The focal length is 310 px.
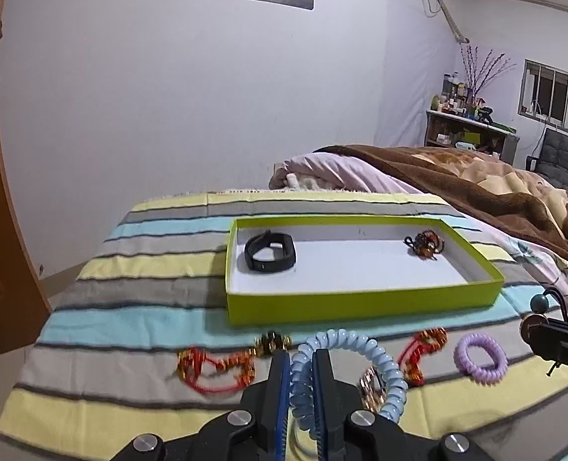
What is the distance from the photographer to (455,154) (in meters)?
1.172

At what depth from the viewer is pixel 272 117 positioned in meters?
1.474

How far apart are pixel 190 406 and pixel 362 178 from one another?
2.145 feet

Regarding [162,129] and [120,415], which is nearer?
[120,415]

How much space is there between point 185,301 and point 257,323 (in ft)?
0.250

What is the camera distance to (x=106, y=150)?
107.5 centimetres

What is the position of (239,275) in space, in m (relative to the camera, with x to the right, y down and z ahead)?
(-0.045, 0.045, 0.307)

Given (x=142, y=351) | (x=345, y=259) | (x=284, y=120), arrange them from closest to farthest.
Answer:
(x=142, y=351)
(x=345, y=259)
(x=284, y=120)

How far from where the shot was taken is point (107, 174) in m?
1.118

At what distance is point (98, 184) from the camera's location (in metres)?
1.107

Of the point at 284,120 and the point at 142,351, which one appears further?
the point at 284,120

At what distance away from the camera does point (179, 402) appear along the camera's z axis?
173 mm

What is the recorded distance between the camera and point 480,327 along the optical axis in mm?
238

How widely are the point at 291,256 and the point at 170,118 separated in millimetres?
1130

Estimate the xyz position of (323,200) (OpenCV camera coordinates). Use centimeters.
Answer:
(6.5, -5.1, 51.1)

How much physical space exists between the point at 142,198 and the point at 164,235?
0.984 m

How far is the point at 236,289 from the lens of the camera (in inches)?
11.28

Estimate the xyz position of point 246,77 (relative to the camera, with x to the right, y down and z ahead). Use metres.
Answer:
(-0.181, -0.727, 1.308)

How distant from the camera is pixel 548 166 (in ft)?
5.583

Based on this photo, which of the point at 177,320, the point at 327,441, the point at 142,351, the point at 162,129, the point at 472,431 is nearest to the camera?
the point at 327,441

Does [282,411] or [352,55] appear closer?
[282,411]

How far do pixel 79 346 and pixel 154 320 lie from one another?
0.076m

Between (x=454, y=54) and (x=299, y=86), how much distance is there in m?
1.864
